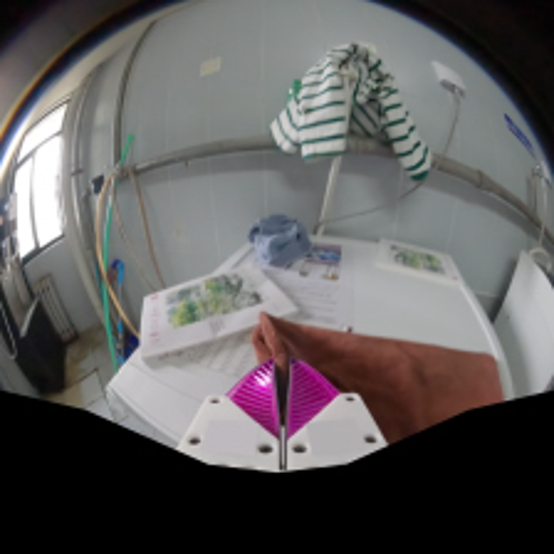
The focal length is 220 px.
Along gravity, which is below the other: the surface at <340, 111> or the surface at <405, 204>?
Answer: The surface at <405, 204>
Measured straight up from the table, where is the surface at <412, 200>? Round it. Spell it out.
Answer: Fourteen centimetres
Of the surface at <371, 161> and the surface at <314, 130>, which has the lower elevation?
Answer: The surface at <371, 161>
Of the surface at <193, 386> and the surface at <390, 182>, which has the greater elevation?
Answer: The surface at <390, 182>
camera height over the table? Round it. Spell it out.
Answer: Twenty-two centimetres
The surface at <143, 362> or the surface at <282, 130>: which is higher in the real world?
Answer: The surface at <282, 130>
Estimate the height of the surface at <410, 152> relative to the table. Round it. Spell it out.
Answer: Twenty-seven centimetres
